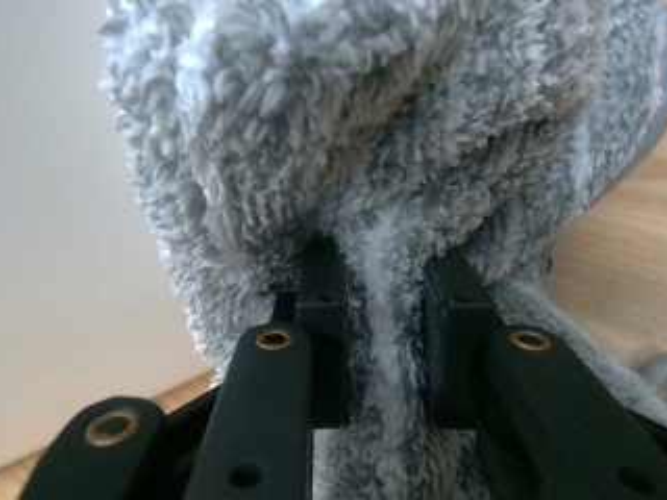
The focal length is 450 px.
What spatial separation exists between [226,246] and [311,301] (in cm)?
2.2

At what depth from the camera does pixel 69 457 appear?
0.052 m

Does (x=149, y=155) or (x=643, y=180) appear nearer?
(x=149, y=155)

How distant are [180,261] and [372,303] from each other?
3.8 centimetres

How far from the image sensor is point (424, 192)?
86mm

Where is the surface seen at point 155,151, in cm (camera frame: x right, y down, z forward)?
(-3.0, -1.7, 7.6)

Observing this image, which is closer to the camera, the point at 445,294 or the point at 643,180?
the point at 445,294

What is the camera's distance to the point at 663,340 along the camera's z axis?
13.4 cm

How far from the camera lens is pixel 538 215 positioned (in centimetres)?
9.3

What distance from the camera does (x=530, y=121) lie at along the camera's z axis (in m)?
0.082

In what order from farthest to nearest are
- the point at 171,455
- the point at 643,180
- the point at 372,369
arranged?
the point at 643,180
the point at 372,369
the point at 171,455

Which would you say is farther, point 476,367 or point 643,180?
point 643,180

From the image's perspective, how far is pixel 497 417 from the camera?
0.068m

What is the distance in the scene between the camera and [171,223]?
3.28 inches

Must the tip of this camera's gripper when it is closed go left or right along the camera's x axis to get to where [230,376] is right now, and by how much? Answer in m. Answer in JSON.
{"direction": "left", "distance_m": 0.022}

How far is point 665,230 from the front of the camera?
150 millimetres

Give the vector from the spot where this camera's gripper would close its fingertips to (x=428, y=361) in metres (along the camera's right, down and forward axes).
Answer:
(0.009, 0.014, -0.031)

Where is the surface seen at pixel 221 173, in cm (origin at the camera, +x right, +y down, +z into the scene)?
(-1.9, -1.3, 7.6)

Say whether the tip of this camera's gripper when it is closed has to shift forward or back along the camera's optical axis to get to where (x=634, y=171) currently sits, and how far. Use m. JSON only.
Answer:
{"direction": "forward", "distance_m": 0.052}

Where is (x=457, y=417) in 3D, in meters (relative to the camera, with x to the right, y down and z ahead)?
(0.021, 0.029, 0.078)

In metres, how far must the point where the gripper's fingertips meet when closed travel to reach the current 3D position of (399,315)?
0.030

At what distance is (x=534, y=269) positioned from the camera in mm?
104

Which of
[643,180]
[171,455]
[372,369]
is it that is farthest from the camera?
[643,180]

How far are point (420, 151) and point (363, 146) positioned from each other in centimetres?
1.0

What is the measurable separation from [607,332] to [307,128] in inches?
4.68

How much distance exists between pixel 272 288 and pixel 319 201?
0.020 metres

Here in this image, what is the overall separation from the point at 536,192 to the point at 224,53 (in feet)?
0.214
